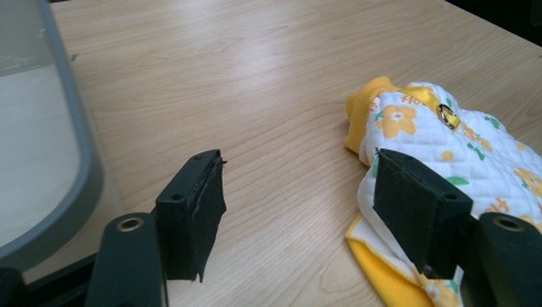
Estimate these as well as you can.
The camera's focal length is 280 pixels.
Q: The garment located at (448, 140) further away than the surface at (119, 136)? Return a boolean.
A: False
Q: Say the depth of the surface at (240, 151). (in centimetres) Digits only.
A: 24.5
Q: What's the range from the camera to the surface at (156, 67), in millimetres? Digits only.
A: 307
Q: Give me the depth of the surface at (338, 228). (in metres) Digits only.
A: 0.207
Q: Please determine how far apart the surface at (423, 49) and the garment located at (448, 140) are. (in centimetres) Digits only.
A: 25.2
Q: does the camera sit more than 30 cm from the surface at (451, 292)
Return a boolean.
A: False
